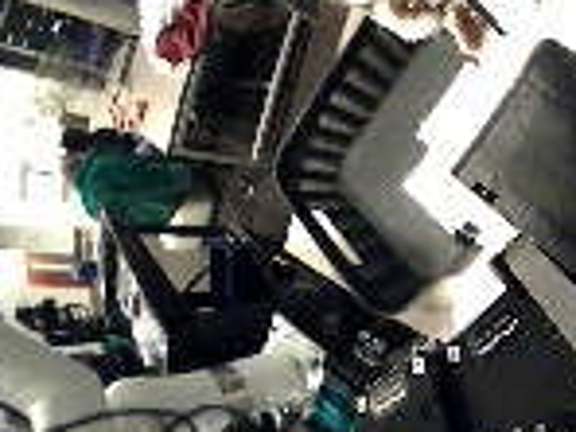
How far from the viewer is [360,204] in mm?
499

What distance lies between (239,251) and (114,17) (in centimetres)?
584.4

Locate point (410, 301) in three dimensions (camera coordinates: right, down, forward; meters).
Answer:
(0.130, 0.098, 0.300)

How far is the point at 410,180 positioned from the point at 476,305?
21.2cm

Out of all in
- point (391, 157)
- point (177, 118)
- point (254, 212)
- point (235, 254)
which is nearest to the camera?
point (391, 157)

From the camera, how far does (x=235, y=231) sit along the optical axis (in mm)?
1528

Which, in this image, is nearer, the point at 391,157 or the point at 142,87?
the point at 391,157

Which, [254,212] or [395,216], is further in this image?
[254,212]

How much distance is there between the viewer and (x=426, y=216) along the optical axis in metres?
0.406

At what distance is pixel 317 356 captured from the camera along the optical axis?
49.1cm

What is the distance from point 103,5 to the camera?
4.244 metres

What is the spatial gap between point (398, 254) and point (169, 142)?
48.87 inches

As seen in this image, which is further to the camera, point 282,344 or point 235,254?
point 235,254

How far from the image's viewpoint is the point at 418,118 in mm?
412

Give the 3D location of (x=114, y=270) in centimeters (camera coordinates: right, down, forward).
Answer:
(-82.5, 27.9, 131.9)

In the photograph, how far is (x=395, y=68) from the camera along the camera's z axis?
421 millimetres

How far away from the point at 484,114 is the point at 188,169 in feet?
7.102

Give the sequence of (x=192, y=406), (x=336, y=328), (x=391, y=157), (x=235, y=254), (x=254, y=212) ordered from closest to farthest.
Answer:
(x=192, y=406), (x=391, y=157), (x=336, y=328), (x=235, y=254), (x=254, y=212)

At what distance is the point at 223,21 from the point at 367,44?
279.1 cm

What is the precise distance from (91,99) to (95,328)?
6570 mm

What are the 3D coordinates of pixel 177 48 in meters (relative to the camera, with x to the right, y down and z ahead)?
(-0.574, -0.786, 1.255)

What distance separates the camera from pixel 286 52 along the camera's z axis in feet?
4.992

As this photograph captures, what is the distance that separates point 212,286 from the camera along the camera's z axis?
1630 mm
